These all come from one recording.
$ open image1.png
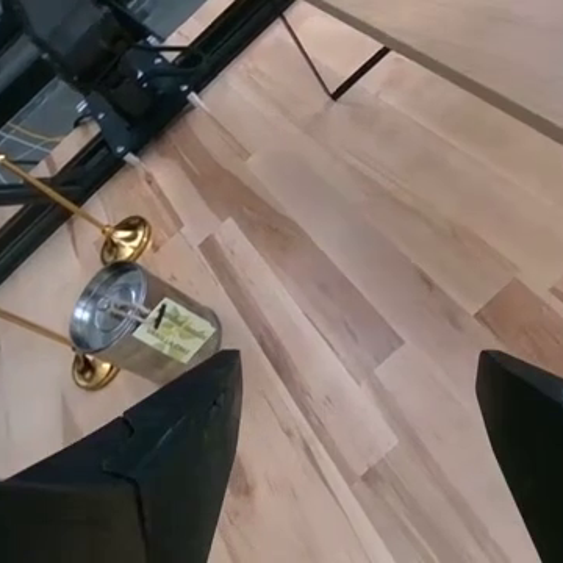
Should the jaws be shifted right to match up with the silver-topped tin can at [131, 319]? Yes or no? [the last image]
No.
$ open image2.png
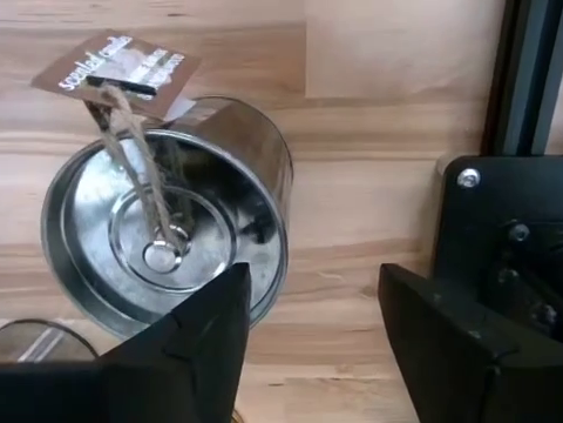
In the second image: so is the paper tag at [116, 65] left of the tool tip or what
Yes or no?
Yes.
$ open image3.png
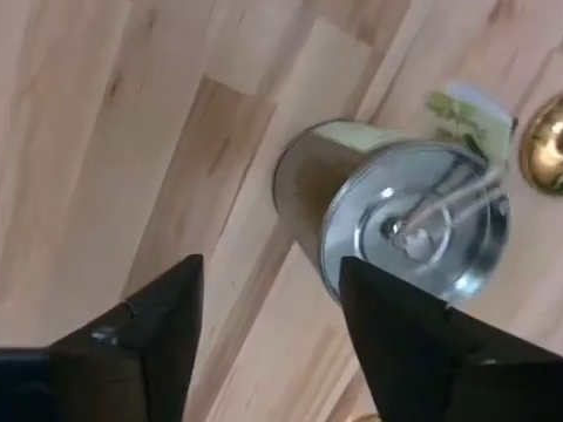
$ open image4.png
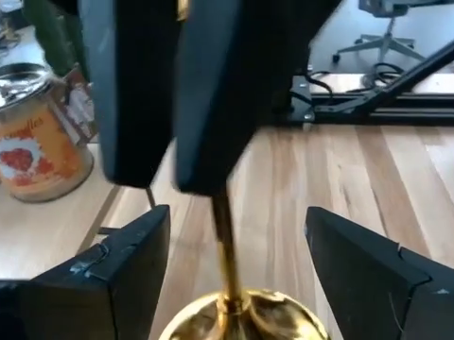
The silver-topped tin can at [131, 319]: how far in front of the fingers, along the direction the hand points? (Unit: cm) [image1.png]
Approximately 23.0cm.
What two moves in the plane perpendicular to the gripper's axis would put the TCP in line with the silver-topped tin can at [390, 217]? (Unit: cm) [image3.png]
The move is 4.6cm to the right and 0.6cm up.
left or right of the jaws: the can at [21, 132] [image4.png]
Pretty sure it's left.
